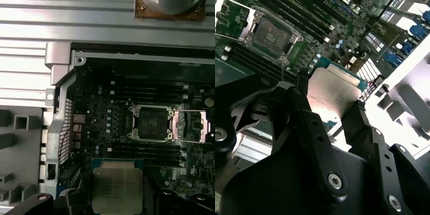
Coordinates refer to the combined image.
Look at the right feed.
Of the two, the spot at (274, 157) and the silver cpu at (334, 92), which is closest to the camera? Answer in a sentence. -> Measured from the camera, the closer of the spot at (274, 157) and the silver cpu at (334, 92) is the spot at (274, 157).
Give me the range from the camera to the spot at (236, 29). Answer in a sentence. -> Looking through the camera, the spot at (236, 29) is about 31.5 cm away.
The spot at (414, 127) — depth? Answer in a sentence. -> From the viewpoint of this photo, the spot at (414, 127) is 48.1 cm away.
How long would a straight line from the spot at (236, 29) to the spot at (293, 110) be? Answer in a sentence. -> The distance from the spot at (236, 29) to the spot at (293, 110) is 30.1 cm.
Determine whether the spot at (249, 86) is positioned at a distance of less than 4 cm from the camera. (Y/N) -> N
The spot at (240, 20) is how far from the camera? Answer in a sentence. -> Seen from the camera, the spot at (240, 20) lies at a depth of 30.7 cm.
